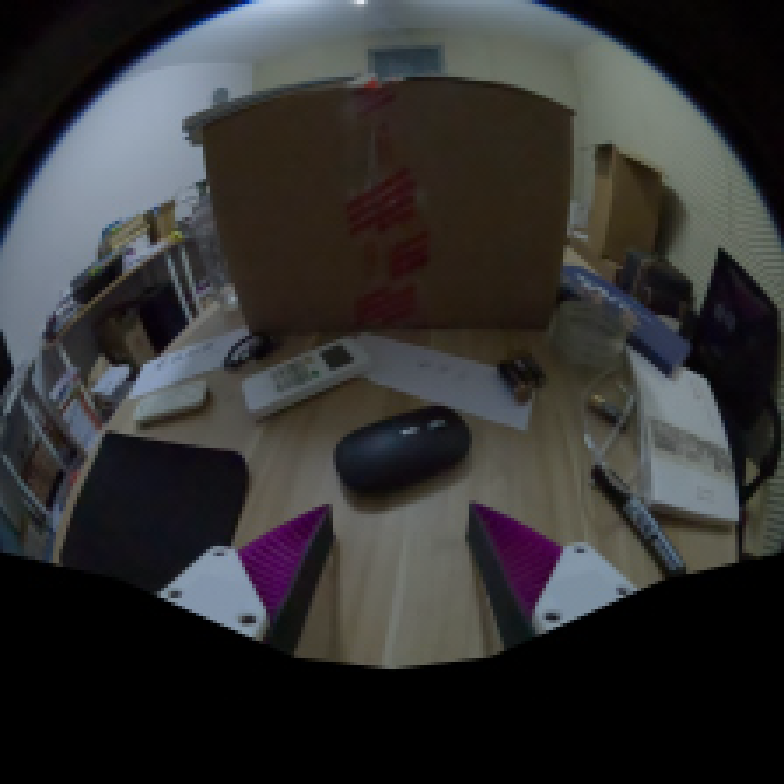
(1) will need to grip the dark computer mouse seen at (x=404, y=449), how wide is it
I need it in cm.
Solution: About 4.9 centimetres across.
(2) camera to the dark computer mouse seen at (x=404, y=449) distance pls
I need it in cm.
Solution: That's 20.9 centimetres.
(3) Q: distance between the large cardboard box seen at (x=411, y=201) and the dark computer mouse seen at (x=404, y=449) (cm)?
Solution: Roughly 23.4 centimetres.
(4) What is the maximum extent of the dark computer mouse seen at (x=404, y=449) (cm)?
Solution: It comes to about 9.9 centimetres.
